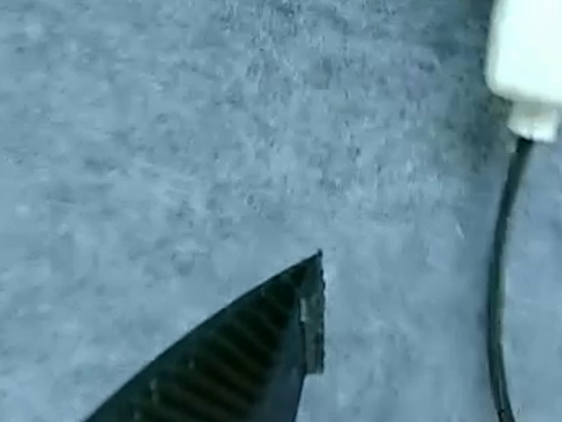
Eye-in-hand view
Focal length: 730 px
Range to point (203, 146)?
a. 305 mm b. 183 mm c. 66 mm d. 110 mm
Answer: b
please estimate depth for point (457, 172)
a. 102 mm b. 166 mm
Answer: b
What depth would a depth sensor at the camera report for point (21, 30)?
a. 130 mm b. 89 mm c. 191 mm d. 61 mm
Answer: c
